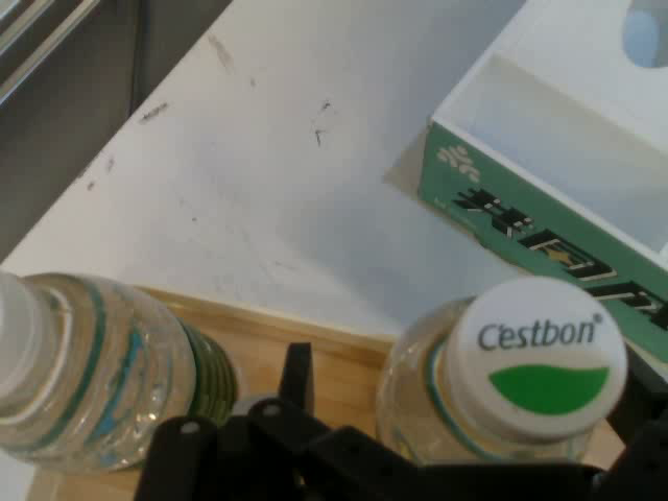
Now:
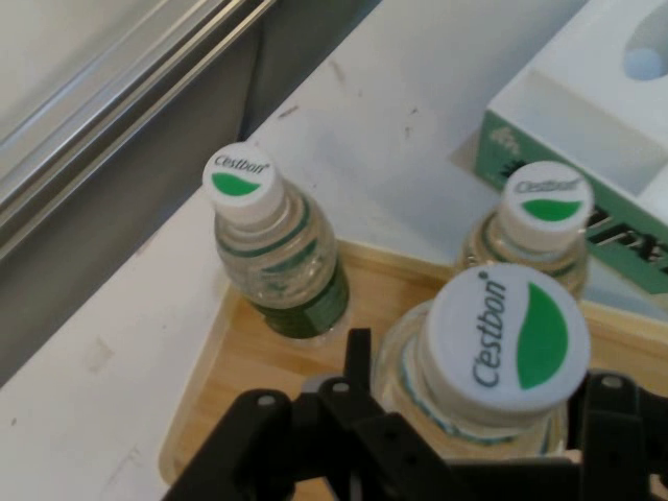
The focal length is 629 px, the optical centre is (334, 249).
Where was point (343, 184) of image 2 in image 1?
[235, 215]
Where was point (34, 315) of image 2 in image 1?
out of view
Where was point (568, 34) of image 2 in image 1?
[540, 0]
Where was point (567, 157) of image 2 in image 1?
[551, 191]
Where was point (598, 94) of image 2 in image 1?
[589, 90]
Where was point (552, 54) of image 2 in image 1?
[520, 30]
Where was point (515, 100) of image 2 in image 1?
[469, 102]
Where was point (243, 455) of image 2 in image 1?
on the gripper
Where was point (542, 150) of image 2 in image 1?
[513, 180]
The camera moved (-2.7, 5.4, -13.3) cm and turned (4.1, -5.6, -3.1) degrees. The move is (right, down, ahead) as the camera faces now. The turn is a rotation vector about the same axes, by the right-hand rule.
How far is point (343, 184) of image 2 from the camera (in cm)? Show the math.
Same point in image 1: (235, 215)
Lens distortion: small
Corrected for the turn = (235, 215) rotated by (-4.1, 5.6, 3.1) degrees = (298, 257)
Shift in y = 257 − 184 = 73 px
Pixels from centre = 257 − 249 = 8 px
Depth = (focal length × move down − pixels from centre × move ahead) ÷ shift = (629 × 5.4 − 8 × (-13.3)) ÷ 73 = (3396.6 − (-106.4)) ÷ 73 = 3503 ÷ 73 = 48.0 cm
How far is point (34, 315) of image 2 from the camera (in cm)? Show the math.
Same point in image 1: out of view, so can't triangulate
Depth ≈ 67.8 cm
